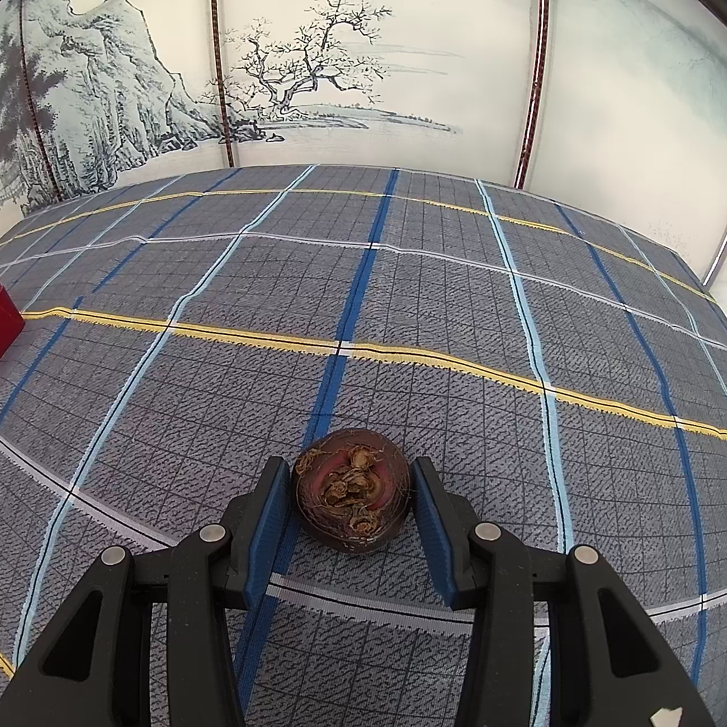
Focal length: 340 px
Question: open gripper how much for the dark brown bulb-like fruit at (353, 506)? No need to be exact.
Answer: I'd put it at 4 centimeters.

